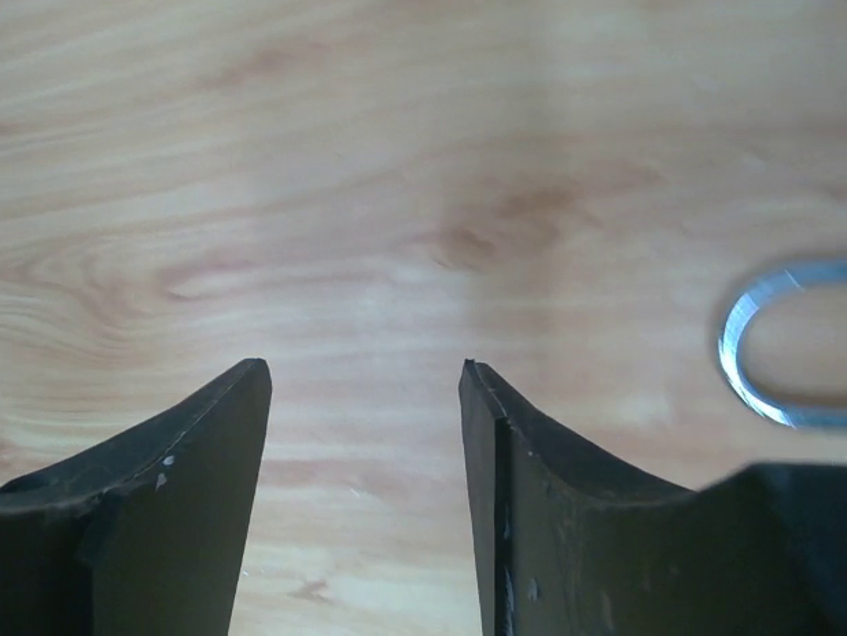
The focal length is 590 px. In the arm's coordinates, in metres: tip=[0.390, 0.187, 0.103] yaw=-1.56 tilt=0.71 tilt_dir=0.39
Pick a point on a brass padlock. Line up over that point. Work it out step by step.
Brass padlock: pixel (825, 339)
Where the gripper would land: (435, 299)
Error right in the image ≈ 0.132 m
Error up in the image ≈ -0.006 m
Image right, in the arm's axes = (cos(yaw), sin(yaw)) = (cos(-1.56), sin(-1.56)) = (0.011, -1.000)
Image up, in the arm's axes = (-sin(yaw), cos(yaw)) = (1.000, 0.011)
Move = error right * image right + error up * image up = 0.132 * (0.011, -1.000) + (-0.006) * (1.000, 0.011) = (-0.005, -0.132) m
Target = tip + move = (0.390, 0.187) + (-0.005, -0.132) = (0.385, 0.055) m
Length of the move = sqrt((-0.005)^2 + (-0.132)^2) = 0.132 m
Lined up before the move (within 0.02 m)? 0.132 >= 0.02, so no
